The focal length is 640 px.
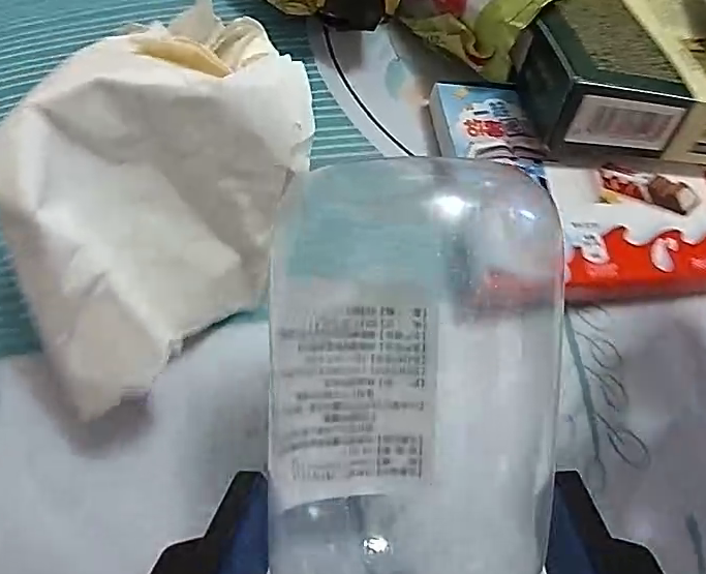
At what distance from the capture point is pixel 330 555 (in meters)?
0.094

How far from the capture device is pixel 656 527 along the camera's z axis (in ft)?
0.582

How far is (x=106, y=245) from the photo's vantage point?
0.443 feet

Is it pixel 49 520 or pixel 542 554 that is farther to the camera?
pixel 49 520

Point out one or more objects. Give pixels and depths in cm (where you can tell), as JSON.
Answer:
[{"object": "clear plastic bottle", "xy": [411, 394]}, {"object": "red-and-white chocolate box", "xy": [649, 249], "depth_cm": 19.4}, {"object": "green box", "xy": [639, 84], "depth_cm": 17.7}, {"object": "crumpled white paper bag", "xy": [143, 208], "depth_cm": 14.1}]

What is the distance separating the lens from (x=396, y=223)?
3.98 inches

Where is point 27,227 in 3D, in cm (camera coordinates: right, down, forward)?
(-6.9, -1.3, 12.1)

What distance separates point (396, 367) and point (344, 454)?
15mm

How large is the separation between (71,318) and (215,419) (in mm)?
60

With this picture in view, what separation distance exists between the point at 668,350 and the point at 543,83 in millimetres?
100

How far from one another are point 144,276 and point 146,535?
0.073m

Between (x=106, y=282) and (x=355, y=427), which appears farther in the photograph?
(x=106, y=282)

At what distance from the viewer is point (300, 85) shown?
149 mm

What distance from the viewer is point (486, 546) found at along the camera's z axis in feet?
0.302

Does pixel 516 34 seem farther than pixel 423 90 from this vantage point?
No

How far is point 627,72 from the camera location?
179 mm

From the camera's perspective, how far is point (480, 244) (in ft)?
0.323

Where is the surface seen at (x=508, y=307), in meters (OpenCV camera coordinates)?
(0.024, 0.003, 0.097)
